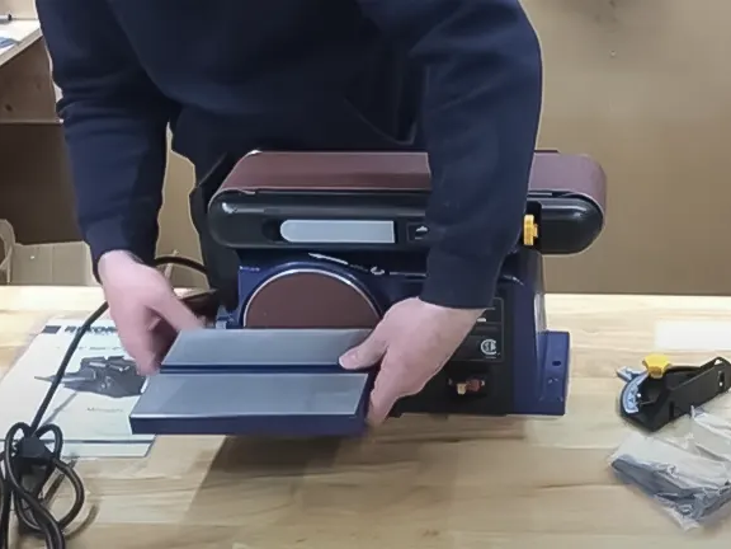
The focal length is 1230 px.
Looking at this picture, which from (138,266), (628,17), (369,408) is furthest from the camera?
(628,17)

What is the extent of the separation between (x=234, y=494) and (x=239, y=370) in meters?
0.08

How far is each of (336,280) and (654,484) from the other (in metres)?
0.23

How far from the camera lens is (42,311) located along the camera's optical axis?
3.33ft

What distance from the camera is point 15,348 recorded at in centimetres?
96

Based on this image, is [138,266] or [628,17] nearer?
[138,266]

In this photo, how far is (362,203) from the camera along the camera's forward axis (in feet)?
2.50

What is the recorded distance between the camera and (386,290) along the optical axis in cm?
79

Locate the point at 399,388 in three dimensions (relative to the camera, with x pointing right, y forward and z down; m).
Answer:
(0.02, 0.74, 0.07)

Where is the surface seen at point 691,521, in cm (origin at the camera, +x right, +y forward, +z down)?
(19, 73, 15)

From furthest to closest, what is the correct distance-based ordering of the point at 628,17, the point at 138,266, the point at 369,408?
the point at 628,17
the point at 138,266
the point at 369,408

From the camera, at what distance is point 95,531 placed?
747mm

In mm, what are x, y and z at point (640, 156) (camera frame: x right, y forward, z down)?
(422, 1902, -181)

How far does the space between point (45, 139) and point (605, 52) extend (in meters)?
0.88

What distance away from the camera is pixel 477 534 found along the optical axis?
0.73 meters

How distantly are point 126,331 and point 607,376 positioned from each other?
0.34 metres

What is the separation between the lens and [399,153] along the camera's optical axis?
88 cm

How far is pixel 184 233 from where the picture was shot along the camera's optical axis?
2.04m

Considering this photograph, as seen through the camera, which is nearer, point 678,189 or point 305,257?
point 305,257

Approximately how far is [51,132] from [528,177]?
137 centimetres

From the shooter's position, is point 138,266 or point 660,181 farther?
point 660,181

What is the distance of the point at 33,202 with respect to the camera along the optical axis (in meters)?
2.01

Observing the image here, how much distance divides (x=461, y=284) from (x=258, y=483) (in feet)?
0.63
